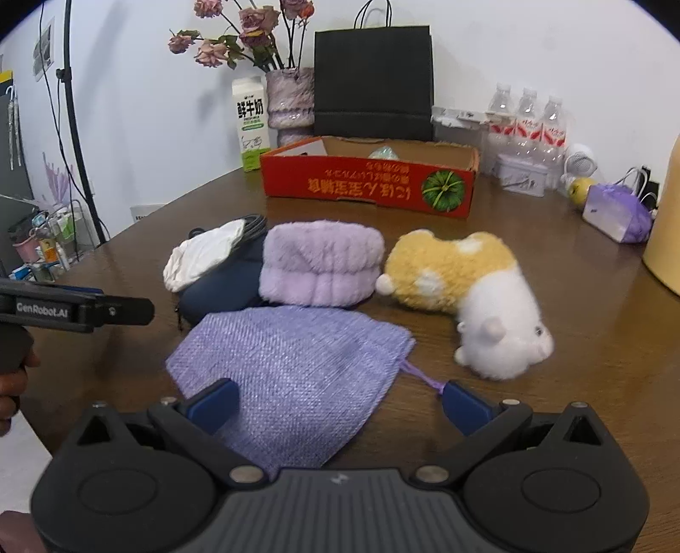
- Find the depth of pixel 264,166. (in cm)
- approx. 45.9 centimeters
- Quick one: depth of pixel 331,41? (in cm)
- approx. 49.2 centimeters
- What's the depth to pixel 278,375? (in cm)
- approx. 15.1 centimeters
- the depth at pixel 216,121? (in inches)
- approx. 31.3 inches
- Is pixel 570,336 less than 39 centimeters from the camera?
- yes
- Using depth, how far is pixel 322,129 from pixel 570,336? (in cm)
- approx. 63.0 centimeters
